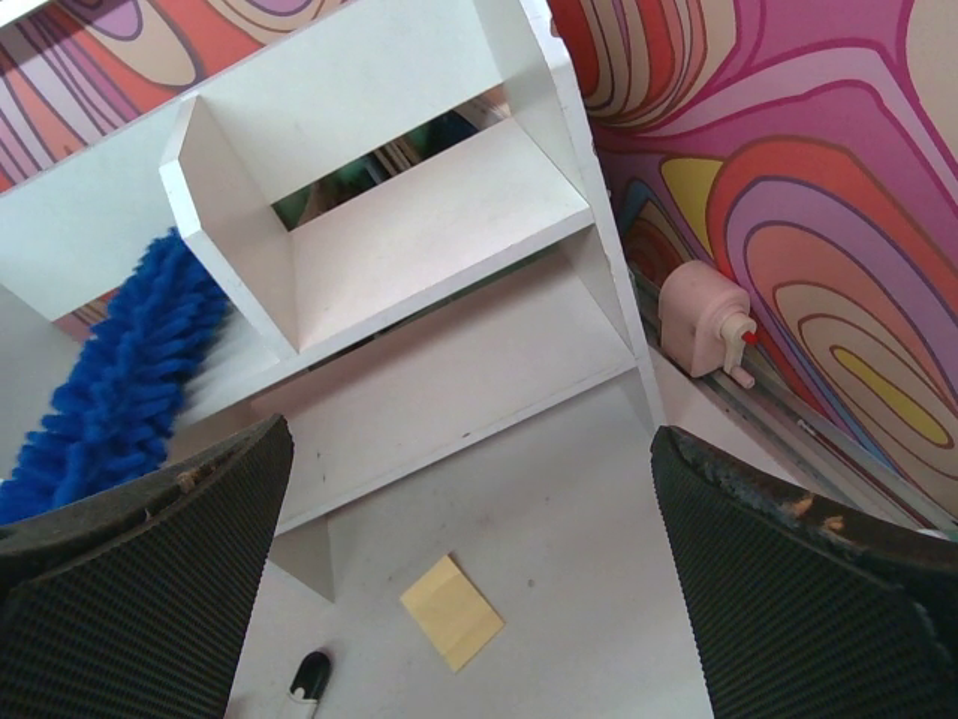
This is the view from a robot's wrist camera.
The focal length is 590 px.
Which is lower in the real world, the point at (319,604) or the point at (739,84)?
The point at (319,604) is lower.
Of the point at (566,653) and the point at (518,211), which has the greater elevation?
It's the point at (518,211).
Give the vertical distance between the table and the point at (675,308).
It's 1.9 in up.
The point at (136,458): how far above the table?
It's 10.5 in up.
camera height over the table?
It's 17.1 in up.
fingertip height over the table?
The drop is 12.7 in.
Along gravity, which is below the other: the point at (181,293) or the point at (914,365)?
The point at (914,365) is lower.
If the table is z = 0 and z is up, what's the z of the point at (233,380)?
It's 9.8 in up.
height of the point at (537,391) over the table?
It's 4.8 in up.
